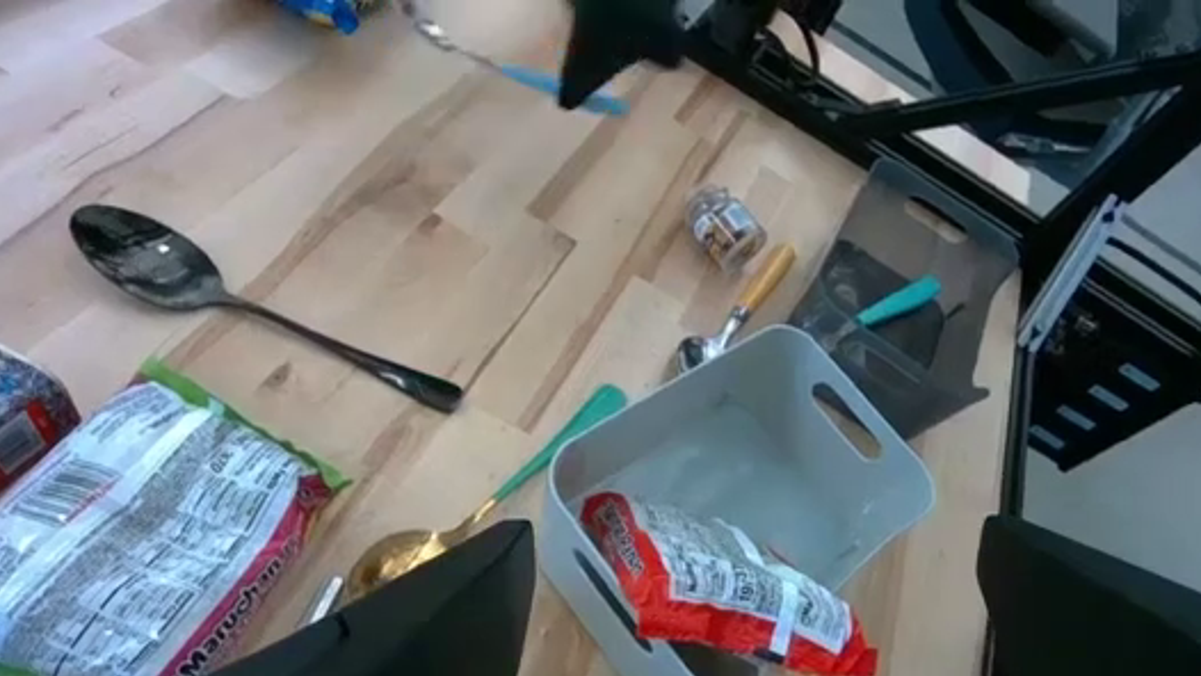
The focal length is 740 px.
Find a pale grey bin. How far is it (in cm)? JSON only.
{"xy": [727, 446], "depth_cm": 47.1}
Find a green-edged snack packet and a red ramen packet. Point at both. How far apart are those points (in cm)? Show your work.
Green-edged snack packet: at (124, 558), depth ≈ 28.6 cm
Red ramen packet: at (722, 597), depth ≈ 30.3 cm
Offset in the image plane ≈ 23.5 cm
Depth offset = 30.3 − 28.6 = 1.7 cm
Straight-line distance = √(offset in the image plane² + depth offset²) = √(23.5² + 1.7²) = 23.6 cm
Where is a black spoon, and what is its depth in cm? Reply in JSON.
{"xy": [140, 252], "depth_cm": 36.4}
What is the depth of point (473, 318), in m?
0.451
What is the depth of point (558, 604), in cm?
38.2
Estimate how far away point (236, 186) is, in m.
0.431
